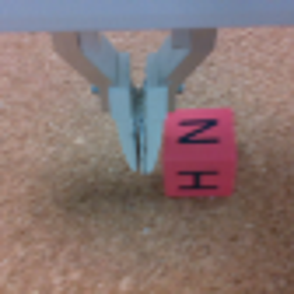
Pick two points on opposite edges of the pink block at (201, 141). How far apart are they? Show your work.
Actual size ≈ 4.3 cm
Edge pixels: (201, 110), (201, 194)
Apparent size = 194 - 110 = 84 px
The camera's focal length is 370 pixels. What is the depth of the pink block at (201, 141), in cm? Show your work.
Depth = focal length · actual size / apparent size = 370 · 4.3 / 84 = 18.9 cm
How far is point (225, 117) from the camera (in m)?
0.187
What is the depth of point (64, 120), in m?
0.244
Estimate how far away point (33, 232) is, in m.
0.195
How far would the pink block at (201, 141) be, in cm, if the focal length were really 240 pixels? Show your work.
Depth = focal length · actual size / apparent size = 240 · 4.3 / 84 = 12.3 cm
